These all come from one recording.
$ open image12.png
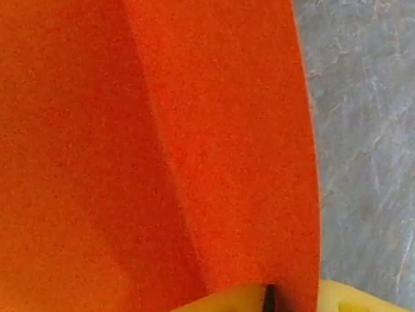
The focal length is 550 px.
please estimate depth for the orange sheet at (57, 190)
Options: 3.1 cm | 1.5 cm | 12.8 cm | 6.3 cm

12.8 cm

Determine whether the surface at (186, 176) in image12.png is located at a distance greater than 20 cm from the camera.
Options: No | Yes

No

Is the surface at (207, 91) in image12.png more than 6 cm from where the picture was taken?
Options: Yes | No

Yes

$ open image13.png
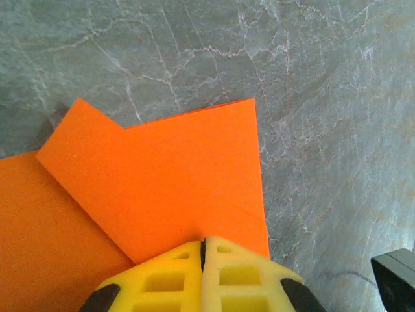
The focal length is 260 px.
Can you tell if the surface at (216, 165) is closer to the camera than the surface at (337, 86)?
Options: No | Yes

Yes

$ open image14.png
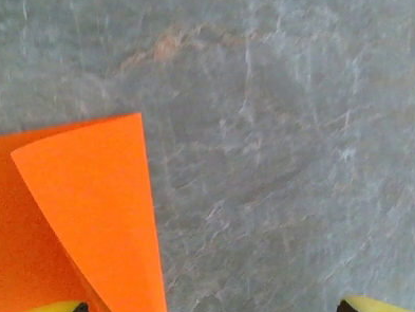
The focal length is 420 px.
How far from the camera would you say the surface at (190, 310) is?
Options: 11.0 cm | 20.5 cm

20.5 cm

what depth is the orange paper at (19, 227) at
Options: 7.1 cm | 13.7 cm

13.7 cm

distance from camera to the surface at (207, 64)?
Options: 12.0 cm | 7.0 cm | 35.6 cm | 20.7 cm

20.7 cm

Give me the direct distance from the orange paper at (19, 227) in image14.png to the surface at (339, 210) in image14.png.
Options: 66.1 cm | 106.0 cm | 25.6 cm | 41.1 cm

25.6 cm

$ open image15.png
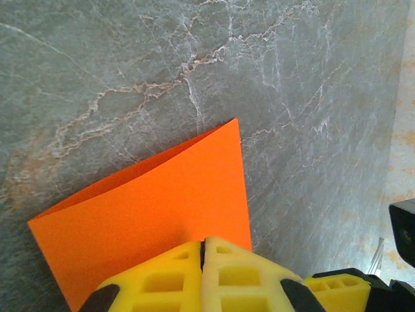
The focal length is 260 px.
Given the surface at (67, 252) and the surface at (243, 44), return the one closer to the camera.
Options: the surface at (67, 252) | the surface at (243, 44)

the surface at (67, 252)

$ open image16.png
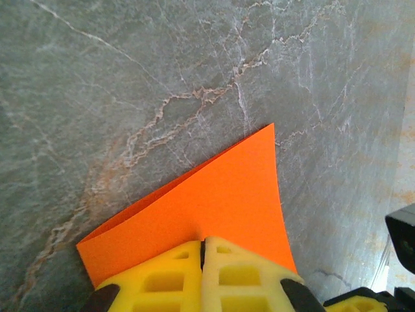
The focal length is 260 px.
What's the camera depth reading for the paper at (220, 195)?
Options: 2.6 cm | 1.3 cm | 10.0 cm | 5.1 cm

10.0 cm

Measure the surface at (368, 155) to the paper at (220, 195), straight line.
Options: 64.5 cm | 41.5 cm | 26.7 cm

26.7 cm

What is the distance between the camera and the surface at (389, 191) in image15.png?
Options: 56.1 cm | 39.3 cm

56.1 cm

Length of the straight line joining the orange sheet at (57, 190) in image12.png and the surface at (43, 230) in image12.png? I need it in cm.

0.9 cm

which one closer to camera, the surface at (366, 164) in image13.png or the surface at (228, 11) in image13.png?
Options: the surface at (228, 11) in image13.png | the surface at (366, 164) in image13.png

the surface at (228, 11) in image13.png

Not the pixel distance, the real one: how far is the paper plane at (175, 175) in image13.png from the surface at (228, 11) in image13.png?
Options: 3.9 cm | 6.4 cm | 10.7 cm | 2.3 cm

6.4 cm

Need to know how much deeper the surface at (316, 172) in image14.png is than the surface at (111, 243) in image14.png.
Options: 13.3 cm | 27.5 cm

13.3 cm

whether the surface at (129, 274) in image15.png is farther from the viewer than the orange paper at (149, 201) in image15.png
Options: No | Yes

No

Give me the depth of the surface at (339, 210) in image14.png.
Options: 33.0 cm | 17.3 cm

33.0 cm

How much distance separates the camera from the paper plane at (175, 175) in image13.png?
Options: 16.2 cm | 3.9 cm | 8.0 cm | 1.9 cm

8.0 cm

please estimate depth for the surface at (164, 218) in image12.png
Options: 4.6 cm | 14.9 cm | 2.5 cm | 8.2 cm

14.9 cm

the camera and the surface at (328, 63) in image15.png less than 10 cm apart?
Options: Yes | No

No

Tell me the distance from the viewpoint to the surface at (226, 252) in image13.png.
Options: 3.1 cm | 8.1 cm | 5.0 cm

8.1 cm

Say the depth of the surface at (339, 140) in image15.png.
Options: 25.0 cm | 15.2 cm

25.0 cm

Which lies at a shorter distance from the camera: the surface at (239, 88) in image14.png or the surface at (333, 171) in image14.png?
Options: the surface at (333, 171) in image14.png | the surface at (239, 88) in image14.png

the surface at (239, 88) in image14.png

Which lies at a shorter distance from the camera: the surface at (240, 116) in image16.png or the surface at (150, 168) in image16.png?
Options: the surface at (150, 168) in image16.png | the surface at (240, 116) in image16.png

the surface at (150, 168) in image16.png

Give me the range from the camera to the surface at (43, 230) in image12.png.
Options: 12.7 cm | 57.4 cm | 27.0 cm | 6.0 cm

12.7 cm

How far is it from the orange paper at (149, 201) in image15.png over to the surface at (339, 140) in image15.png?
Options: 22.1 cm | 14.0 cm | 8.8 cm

22.1 cm

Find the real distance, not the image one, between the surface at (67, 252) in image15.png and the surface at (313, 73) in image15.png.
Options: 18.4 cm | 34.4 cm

18.4 cm

